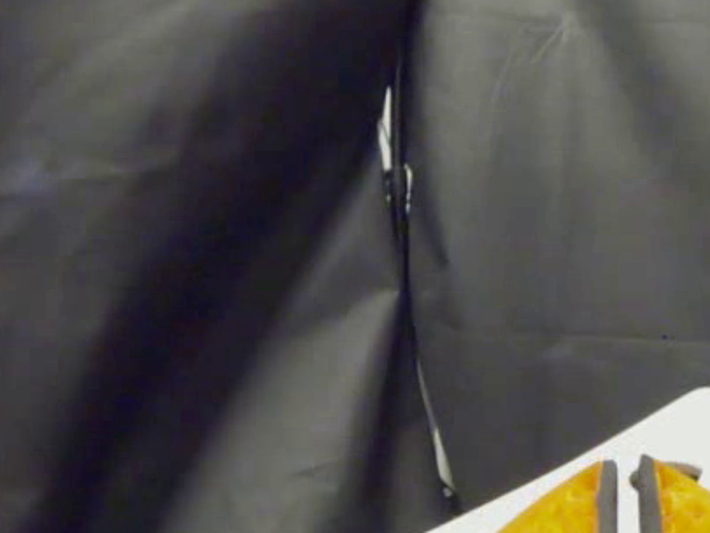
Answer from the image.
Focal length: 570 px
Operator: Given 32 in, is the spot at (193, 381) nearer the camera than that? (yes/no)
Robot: yes
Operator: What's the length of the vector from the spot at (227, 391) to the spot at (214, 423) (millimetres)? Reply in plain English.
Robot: The distance from the spot at (227, 391) to the spot at (214, 423) is 34 mm.
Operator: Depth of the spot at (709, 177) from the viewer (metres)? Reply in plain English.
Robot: From where the picture was taken, the spot at (709, 177) is about 0.472 m away.
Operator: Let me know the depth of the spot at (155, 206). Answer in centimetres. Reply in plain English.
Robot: The spot at (155, 206) sits 42.3 cm from the camera.
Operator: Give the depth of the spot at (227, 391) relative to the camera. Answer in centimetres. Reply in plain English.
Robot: The spot at (227, 391) is at a depth of 48.8 cm.
